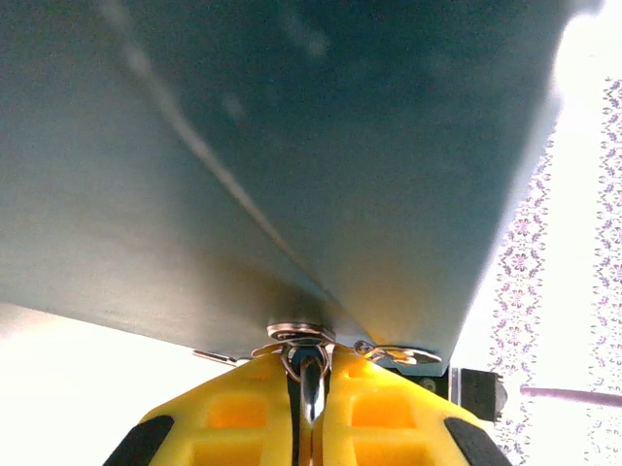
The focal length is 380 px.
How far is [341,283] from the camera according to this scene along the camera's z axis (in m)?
0.067

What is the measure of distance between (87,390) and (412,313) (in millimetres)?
99

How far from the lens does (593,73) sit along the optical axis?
644 mm

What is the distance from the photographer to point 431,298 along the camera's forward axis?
68 mm

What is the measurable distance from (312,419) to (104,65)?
6.1 centimetres

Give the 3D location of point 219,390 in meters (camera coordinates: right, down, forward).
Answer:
(-0.016, 0.029, 0.072)

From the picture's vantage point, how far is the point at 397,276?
0.205 feet

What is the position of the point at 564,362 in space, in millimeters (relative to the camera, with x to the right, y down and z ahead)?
(393, 192, 572)

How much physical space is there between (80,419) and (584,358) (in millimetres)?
676

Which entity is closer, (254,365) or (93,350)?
(254,365)

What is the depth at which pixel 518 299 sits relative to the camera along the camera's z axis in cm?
61.1

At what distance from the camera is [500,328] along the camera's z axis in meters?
0.611

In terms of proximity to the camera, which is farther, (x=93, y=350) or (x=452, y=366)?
(x=452, y=366)

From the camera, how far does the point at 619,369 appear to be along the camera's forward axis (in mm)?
549

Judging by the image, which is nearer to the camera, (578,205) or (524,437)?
(524,437)

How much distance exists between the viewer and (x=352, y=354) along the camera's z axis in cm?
8.8

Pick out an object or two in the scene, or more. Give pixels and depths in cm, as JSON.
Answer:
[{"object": "padlock", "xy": [310, 386], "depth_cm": 6.8}]

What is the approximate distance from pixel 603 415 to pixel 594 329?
0.392ft
